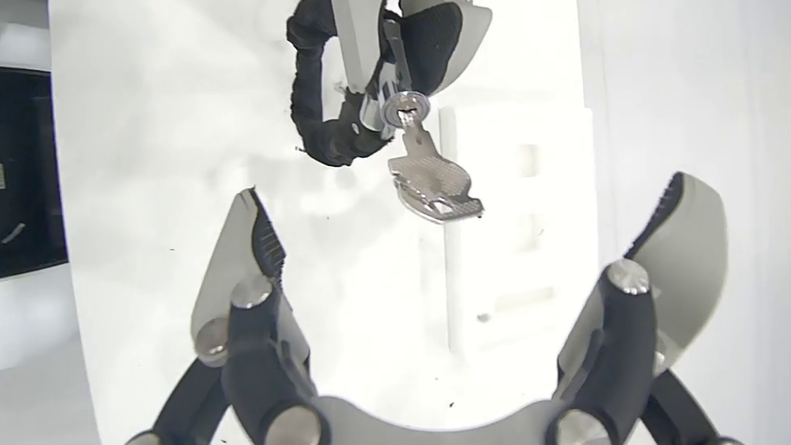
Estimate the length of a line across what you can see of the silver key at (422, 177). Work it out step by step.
Physical span ≈ 2.0 cm
Endpoints: (399, 196), (446, 159)
Apparent span = √((446 - 399)² + (196 - 159)²) = 60 px
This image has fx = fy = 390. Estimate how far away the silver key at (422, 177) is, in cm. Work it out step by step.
Distance from the camera = focal length · physical span / apparent span = 390 · 2.0 / 60 = 13.0 cm
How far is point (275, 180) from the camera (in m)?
0.398
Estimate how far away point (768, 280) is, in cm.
178.4
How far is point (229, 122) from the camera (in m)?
0.381
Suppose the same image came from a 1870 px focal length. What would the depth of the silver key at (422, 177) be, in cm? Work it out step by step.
Distance from the camera = focal length · physical span / apparent span = 1870 · 2.0 / 60 = 62.3 cm
